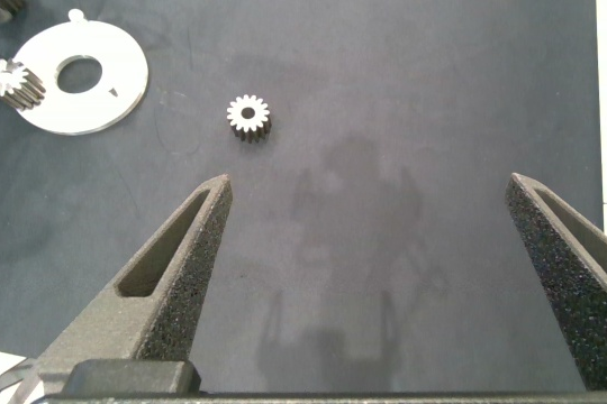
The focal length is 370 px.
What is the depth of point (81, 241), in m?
0.35
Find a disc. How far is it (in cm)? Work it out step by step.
Position in the image: (123, 83)
Edge pixels: (22, 116), (133, 38)
Size in the image = √((133 − 22)² + (116 − 38)²) = 136 px
Physical size ≈ 13.9 cm
Distance from the camera = focal length × physical size / size in the image = 370 × 13.9 / 136 = 37.8 cm
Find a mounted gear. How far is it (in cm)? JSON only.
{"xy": [7, 82], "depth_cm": 35.1}
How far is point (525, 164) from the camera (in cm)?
40.3
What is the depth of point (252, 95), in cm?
40.4
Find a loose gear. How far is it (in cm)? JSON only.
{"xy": [247, 115], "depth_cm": 37.9}
